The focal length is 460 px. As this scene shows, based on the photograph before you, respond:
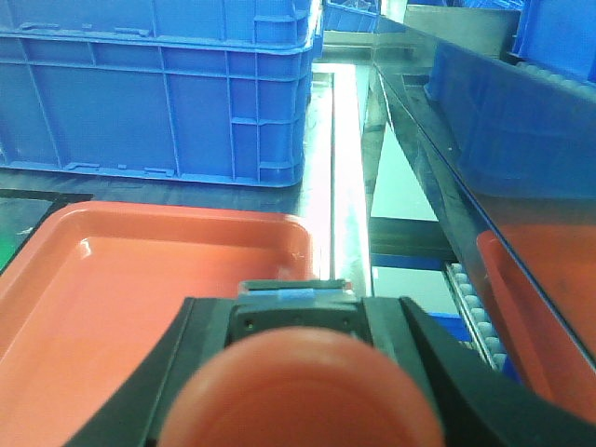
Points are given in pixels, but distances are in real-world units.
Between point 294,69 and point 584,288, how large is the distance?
1.015ft

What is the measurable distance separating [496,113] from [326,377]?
1.225 feet

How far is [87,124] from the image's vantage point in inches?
20.11

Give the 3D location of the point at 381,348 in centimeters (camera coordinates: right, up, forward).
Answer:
(1.9, -3.1, 10.3)

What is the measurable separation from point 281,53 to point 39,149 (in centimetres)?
31.0

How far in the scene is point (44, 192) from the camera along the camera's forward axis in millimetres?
525

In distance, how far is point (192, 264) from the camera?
0.437 meters

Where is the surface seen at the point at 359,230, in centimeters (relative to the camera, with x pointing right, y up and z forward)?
(6.3, -2.2, 45.7)

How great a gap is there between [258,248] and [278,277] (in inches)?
1.80

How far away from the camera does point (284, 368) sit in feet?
0.253

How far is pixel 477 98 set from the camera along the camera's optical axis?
0.437 meters

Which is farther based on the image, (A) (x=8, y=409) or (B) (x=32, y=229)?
(B) (x=32, y=229)

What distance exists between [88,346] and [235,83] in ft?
0.905

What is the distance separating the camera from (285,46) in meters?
0.439

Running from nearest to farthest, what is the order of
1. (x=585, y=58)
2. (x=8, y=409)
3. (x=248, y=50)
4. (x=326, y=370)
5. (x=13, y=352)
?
1. (x=326, y=370)
2. (x=8, y=409)
3. (x=13, y=352)
4. (x=248, y=50)
5. (x=585, y=58)

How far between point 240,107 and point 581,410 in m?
0.383

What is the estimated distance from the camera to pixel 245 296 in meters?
0.124

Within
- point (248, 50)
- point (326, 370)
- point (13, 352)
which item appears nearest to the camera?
point (326, 370)

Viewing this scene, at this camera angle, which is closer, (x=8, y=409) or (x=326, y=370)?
(x=326, y=370)

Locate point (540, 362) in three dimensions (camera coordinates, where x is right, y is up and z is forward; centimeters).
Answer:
(16.7, -10.6, 31.7)

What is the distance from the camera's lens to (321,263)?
0.421 metres

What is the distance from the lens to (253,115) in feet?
1.601

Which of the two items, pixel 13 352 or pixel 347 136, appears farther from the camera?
pixel 347 136
